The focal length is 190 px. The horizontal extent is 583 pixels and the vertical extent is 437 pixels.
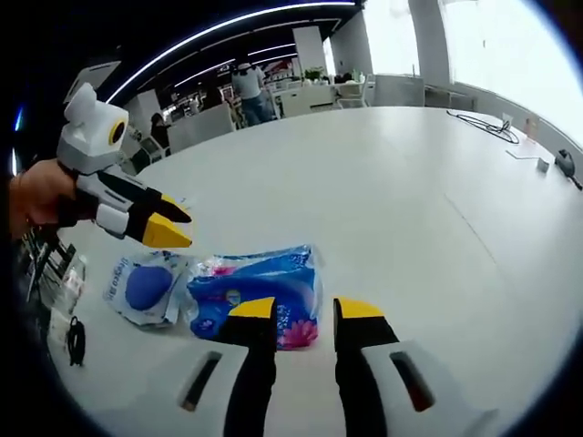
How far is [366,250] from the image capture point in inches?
7.87

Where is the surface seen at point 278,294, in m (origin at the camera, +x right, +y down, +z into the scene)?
(-0.020, 0.073, 0.158)

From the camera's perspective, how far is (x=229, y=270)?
0.21 meters

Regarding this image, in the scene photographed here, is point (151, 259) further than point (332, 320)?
Yes

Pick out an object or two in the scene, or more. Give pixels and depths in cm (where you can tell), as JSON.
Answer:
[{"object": "tissue pack", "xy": [255, 282], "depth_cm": 16.4}, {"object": "clear packet", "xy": [146, 287]}, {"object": "clear wrapper", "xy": [68, 282]}]

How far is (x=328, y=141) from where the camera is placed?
47.0 cm

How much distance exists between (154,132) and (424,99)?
11.124 ft

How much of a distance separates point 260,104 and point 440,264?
2.55m

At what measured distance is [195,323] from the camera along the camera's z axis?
147mm

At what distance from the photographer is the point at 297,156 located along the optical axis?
42.8cm

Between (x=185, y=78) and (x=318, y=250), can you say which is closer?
(x=318, y=250)

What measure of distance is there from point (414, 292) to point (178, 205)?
0.27 metres

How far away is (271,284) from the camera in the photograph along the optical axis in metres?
0.16

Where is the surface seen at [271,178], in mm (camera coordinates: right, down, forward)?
(-56, -64, 365)

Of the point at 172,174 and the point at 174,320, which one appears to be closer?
the point at 174,320

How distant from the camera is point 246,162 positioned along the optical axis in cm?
46.0

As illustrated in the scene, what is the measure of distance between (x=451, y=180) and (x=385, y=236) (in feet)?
0.64

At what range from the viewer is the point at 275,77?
443.4cm
